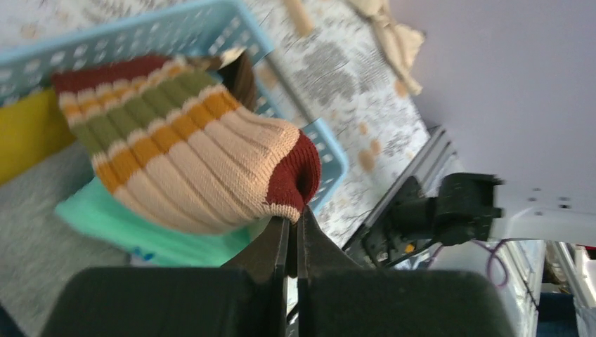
In this shot, which object is farther from the gripper's fingertips, the striped sock at pixel (183,164) or the blue basket at pixel (140,31)?
A) the blue basket B) the striped sock
-> A)
To reach the striped sock at pixel (183,164), which is stationary, would the floral table cover at pixel (351,78) move closer to the camera or farther from the camera?
A) closer B) farther
-> A)
Quick one: is the mint-green sock at pixel (169,237) closer to the lens than the floral table cover at pixel (351,78), or farther?
A) closer B) farther
-> A)
To get to the blue basket at pixel (140,31) in this view, which way must the floral table cover at pixel (351,78) slide, left or right?
A) right B) left
-> B)
Based on the image, should the gripper go right or left to line up with the mint-green sock at pixel (169,237)?
A) left B) right
-> A)
To get to the striped sock at pixel (183,164), does the floral table cover at pixel (351,78) need to travel up or down in the frame?
A) up B) down
-> B)
